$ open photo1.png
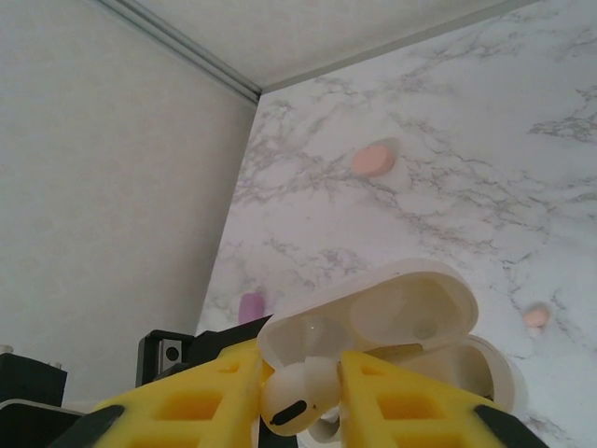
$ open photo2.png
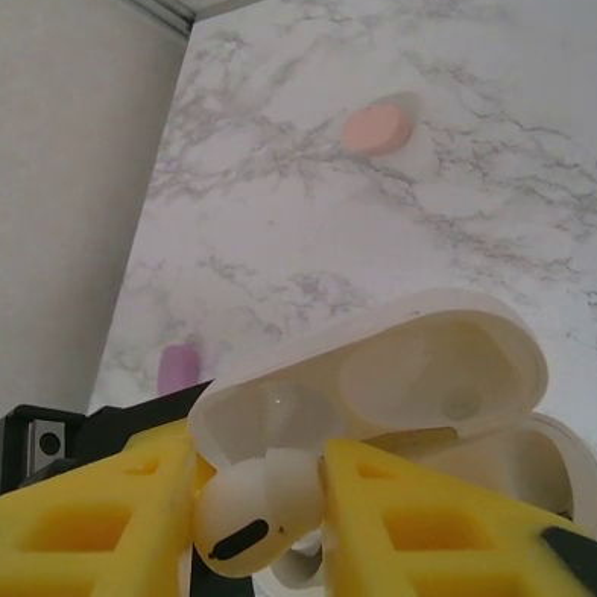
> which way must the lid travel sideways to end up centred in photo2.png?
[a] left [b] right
[a] left
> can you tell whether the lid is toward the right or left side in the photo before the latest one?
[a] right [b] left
[a] right
